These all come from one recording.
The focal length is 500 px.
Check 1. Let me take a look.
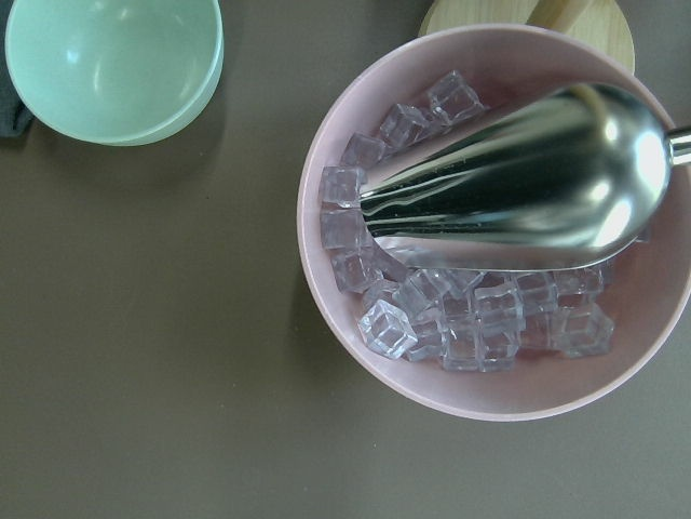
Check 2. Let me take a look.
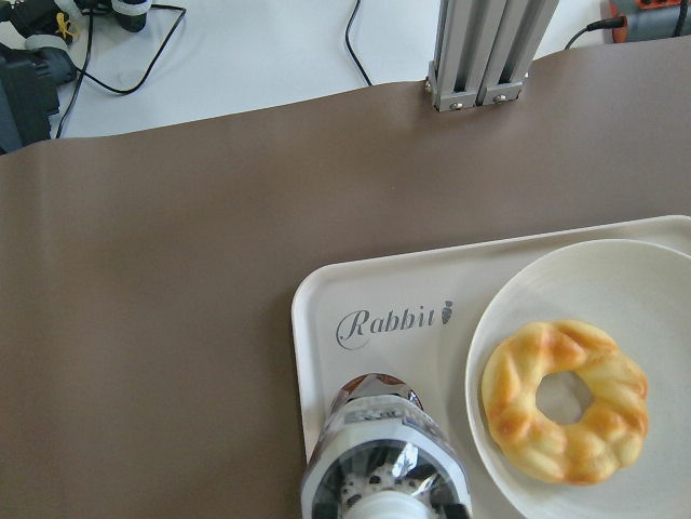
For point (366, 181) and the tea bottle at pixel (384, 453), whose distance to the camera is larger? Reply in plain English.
point (366, 181)
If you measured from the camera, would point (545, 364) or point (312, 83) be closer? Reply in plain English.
I'd say point (545, 364).
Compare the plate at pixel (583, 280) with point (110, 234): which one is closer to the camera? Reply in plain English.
The plate at pixel (583, 280), it seems.
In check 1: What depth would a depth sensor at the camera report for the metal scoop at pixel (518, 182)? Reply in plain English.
I'd say 24 cm.
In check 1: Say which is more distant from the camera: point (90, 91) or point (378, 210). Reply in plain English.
That would be point (90, 91).
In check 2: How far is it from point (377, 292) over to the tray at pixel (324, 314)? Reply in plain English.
About 4 cm apart.
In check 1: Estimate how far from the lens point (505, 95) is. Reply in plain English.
It's 29 cm away.
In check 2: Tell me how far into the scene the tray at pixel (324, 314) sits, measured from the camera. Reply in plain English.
Around 37 cm.
